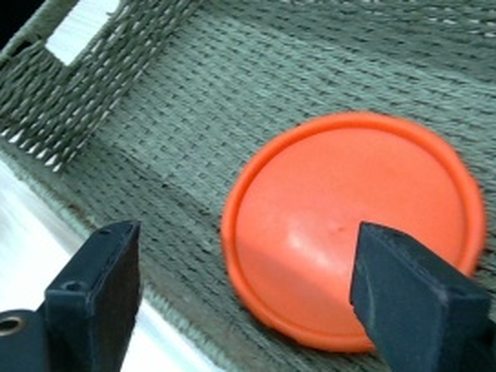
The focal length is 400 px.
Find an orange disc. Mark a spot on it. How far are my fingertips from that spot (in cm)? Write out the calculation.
Where the fingertips would meet: at (238, 241), depth ≈ 11.2 cm
Orange disc: at (332, 208), depth ≈ 24.7 cm
Ahead = object depth - fingertip depth = 24.7 - 11.2 = 13.5 cm
Right of the fingertips ≈ 6.9 cm
Down from the fingertips ≈ -1.3 cm
Total distance = √(ahead² + right² + down²) = √(13.5² + 6.9² + (-1.3)²) = 15.2 cm
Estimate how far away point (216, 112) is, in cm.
34.2
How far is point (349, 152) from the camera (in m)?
0.252
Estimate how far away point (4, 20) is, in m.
0.956
